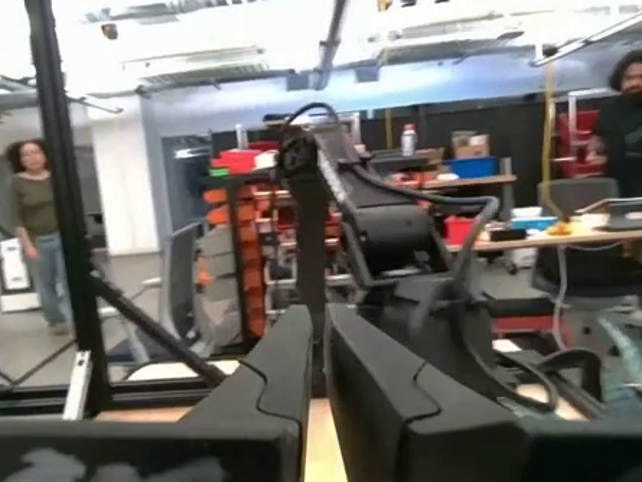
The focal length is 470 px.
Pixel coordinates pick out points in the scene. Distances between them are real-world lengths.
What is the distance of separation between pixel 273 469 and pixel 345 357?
0.164 feet

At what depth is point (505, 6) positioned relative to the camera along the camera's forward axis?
12.873ft

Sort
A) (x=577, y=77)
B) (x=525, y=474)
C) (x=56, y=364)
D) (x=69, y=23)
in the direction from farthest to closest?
(x=577, y=77), (x=69, y=23), (x=56, y=364), (x=525, y=474)

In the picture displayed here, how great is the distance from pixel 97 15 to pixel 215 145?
66.85 inches

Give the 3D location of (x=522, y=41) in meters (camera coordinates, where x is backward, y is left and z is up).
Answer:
(-4.452, -1.816, 1.818)

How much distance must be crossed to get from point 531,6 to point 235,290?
3.326 meters

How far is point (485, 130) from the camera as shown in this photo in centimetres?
403.3

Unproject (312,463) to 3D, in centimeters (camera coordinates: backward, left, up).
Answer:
(-58.1, 1.2, -27.8)

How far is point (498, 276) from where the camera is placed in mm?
4023

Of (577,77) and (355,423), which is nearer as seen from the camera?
(355,423)

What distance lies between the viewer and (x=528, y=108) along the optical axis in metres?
4.045

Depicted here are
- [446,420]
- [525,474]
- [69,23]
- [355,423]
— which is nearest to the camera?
[525,474]

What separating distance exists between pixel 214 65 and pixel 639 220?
3.657 metres

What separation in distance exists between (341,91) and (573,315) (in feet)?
9.495

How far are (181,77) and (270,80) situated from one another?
908 mm

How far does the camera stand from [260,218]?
265.5 cm

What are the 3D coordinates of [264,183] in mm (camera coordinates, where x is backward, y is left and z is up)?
(-2561, 317, 314)

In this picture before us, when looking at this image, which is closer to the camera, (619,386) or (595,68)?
(619,386)

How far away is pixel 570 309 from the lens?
2.655m

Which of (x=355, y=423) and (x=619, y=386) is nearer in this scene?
(x=355, y=423)

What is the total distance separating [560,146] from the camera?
4.083m

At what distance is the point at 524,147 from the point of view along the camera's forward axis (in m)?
4.039

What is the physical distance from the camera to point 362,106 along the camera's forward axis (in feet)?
14.923
